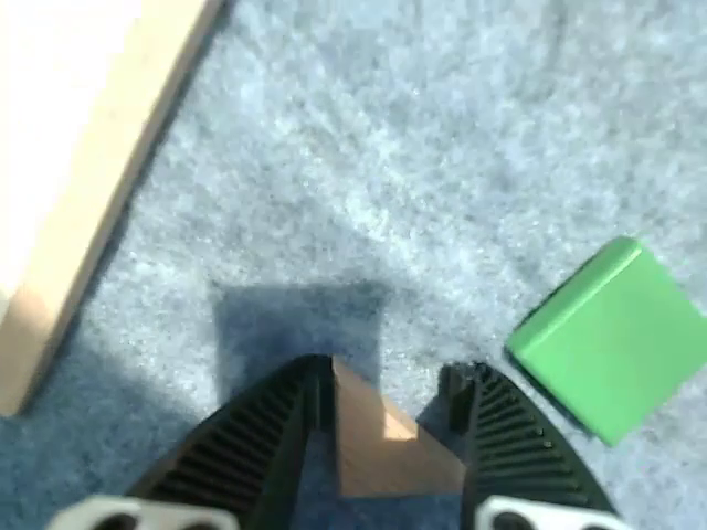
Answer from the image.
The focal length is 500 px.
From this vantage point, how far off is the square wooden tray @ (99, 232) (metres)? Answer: 0.096 metres
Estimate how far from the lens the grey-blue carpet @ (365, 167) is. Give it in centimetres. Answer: 10.2 centimetres
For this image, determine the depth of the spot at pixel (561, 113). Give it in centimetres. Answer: 10.1 centimetres
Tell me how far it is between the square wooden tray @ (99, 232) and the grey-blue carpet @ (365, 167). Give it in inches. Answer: 2.1 inches
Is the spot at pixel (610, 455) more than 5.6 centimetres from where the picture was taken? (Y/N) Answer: Y
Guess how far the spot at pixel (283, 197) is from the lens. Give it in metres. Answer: 0.103 metres
